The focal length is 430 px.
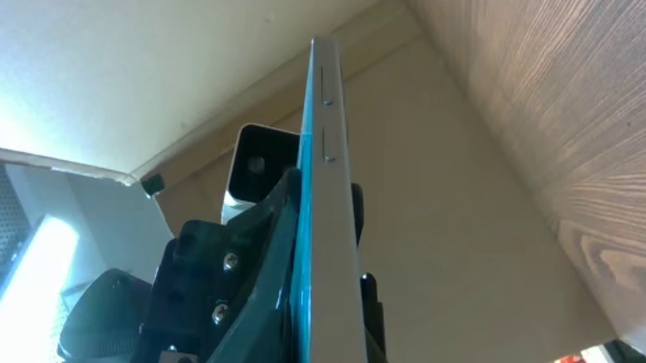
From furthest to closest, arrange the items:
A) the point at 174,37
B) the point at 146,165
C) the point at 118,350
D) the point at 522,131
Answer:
1. the point at 146,165
2. the point at 174,37
3. the point at 522,131
4. the point at 118,350

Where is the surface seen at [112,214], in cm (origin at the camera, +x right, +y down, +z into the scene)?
(-126.7, 19.6, 253.2)

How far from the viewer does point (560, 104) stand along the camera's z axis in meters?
0.422

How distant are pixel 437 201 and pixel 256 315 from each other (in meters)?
0.713

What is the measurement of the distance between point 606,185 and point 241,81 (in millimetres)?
718

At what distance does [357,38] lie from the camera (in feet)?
2.911

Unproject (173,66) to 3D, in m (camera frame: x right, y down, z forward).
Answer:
(-0.273, -0.211, 0.769)

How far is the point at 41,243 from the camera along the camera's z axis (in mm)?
1946

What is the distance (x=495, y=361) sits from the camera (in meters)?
0.760

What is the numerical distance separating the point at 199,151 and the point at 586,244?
0.825m

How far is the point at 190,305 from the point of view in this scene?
17.6 centimetres

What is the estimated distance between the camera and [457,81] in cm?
80.9

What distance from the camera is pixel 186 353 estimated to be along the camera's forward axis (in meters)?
0.165

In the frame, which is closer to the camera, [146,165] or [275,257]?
[275,257]

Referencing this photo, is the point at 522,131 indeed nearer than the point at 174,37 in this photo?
Yes

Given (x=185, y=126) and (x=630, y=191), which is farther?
(x=185, y=126)

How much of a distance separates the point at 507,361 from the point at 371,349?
80.4 centimetres

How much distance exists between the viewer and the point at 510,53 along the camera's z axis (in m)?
0.472

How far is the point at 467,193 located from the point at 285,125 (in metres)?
0.419

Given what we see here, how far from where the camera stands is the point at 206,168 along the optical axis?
1045 mm

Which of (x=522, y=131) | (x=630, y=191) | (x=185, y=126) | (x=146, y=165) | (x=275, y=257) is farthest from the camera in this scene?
(x=146, y=165)

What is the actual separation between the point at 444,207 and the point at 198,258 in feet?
2.230

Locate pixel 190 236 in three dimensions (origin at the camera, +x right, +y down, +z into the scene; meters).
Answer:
(-0.057, 0.024, 0.182)
